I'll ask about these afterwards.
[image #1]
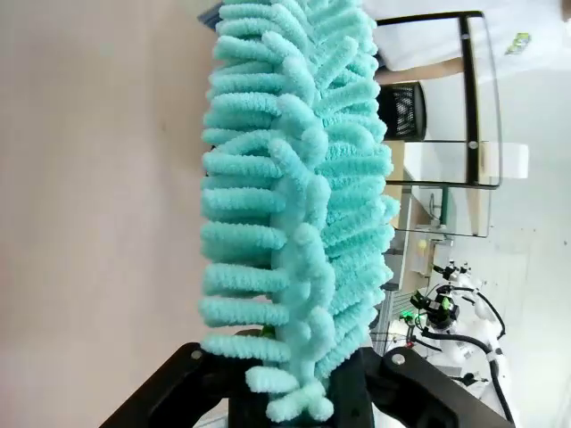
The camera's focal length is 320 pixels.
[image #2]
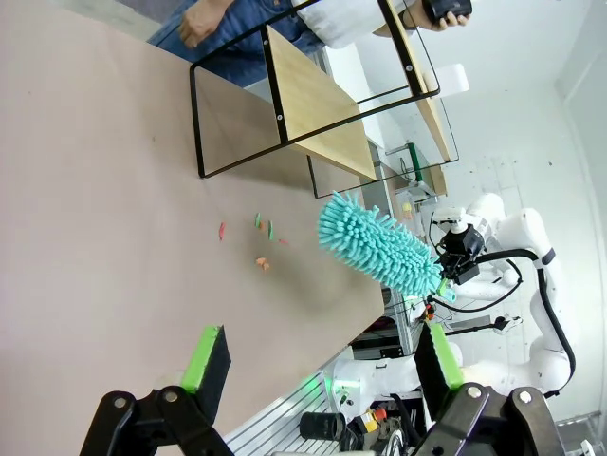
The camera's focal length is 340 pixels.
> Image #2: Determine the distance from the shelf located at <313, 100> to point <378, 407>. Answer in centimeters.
Roughly 100.8 cm.
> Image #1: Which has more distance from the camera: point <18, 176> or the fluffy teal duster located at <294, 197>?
Point <18, 176> is deeper.
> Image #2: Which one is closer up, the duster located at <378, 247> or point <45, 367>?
Point <45, 367>, I think.
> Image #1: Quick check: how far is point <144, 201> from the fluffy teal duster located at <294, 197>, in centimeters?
~32.4 cm
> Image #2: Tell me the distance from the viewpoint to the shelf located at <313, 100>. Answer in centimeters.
Its depth is about 53.7 cm.
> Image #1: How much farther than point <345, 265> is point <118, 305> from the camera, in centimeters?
Point <118, 305> sits 24.2 cm further back.
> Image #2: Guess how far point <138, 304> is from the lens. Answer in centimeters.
Roughly 36.9 cm.
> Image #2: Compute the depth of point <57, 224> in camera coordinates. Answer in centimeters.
Approximately 29.4 cm.
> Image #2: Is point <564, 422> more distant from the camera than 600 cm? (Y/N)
N
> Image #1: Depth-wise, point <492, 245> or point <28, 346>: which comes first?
The nearer one is point <28, 346>.
